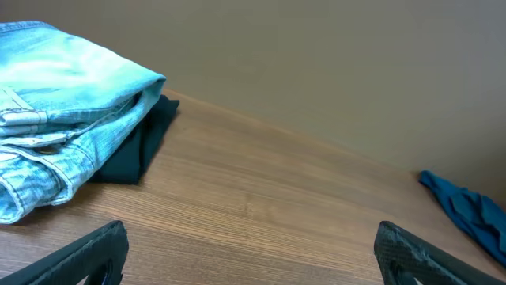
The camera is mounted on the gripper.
Does steering the gripper right carry it toward the black garment at 122,170? nope
Looking at this image, if the gripper moves 400 millimeters forward, will the fingertips stop short of the blue garment at 80,94? nope
In the camera view, which horizontal direction from the gripper is the blue garment at 80,94 in? left
Which vertical direction in the frame gets the blue garment at 80,94 over to the black garment at 122,170? down
